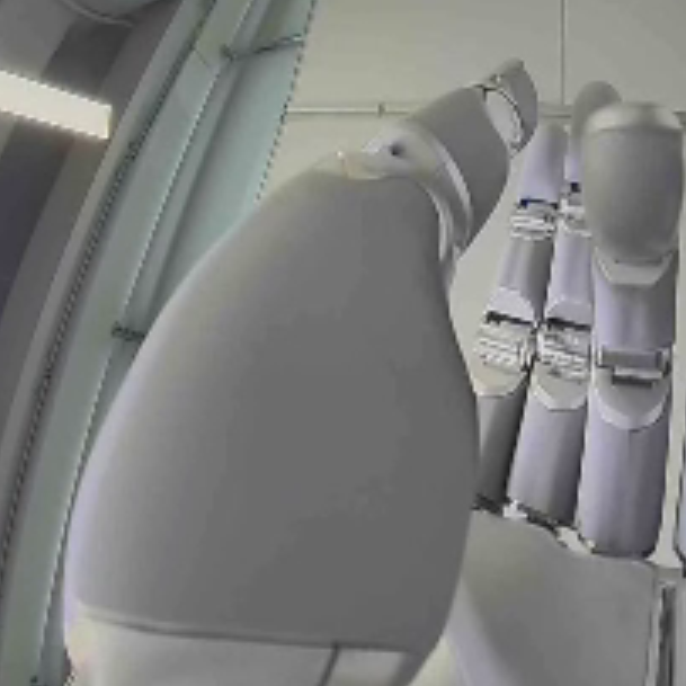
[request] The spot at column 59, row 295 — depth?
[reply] Approx. 1.31 m.
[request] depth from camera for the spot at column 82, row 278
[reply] Approx. 1.45 m.
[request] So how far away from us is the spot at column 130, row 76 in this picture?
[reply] Approx. 1.62 m.
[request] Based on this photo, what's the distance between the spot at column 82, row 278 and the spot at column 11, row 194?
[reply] Approx. 0.35 m.
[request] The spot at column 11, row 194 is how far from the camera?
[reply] Approx. 1.34 m.
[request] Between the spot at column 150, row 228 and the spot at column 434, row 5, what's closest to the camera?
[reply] The spot at column 434, row 5.
